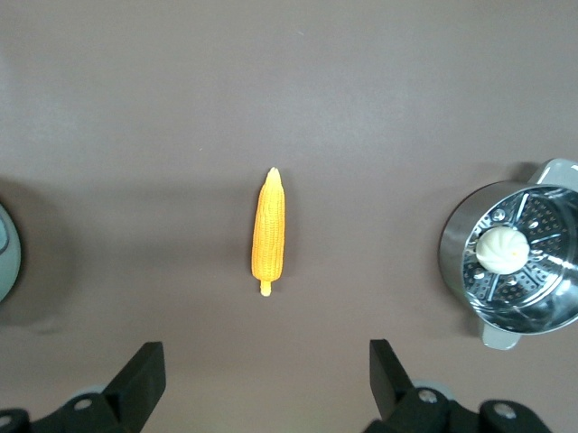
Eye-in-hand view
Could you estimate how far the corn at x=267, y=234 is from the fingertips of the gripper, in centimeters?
38.0 cm
